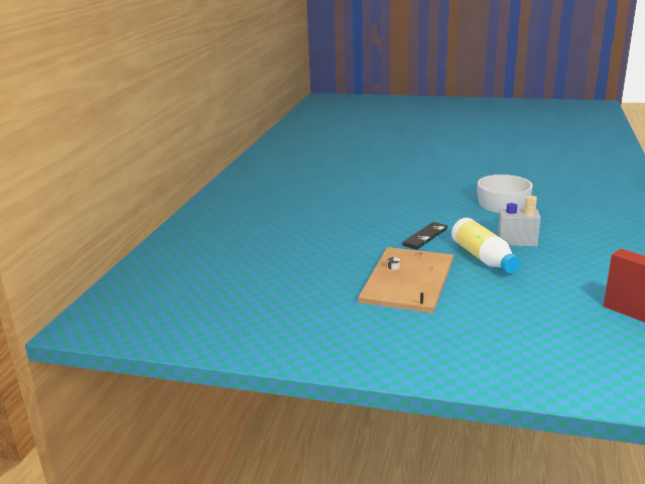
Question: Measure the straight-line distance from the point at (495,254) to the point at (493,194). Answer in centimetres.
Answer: 26.0

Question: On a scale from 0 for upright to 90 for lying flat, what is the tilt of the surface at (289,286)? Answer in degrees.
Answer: 90

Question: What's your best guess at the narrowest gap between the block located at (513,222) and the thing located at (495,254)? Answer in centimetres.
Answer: 2.9

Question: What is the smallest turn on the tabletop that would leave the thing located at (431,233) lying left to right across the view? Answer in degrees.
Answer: 51

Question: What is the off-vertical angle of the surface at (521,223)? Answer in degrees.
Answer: 0

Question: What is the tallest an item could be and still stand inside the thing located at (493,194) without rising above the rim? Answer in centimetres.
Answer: 4.2

